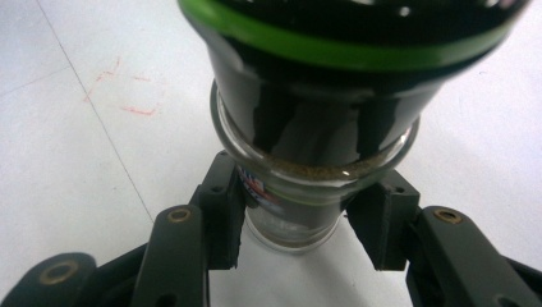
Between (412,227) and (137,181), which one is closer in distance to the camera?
(412,227)

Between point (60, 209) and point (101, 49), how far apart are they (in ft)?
0.34

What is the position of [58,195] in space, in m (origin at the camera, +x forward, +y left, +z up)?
(0.129, 0.099, -0.020)

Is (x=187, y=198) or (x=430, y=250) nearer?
(x=430, y=250)

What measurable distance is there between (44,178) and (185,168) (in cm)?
6.8

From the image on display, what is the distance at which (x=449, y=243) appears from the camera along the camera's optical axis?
56mm

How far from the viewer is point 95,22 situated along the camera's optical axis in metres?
0.19

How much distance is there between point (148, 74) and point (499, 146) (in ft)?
0.63

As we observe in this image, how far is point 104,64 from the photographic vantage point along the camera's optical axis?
0.549ft

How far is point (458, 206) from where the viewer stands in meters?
0.12

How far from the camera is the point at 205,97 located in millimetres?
155

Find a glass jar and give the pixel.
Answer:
[307, 120]

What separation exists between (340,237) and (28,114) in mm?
175

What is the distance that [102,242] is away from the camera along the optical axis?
0.12m

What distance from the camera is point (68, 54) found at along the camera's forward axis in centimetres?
17.2

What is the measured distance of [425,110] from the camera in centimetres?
15.0

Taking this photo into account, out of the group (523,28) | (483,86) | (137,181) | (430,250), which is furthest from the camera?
(523,28)

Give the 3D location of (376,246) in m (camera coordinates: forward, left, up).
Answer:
(0.075, -0.029, -0.025)
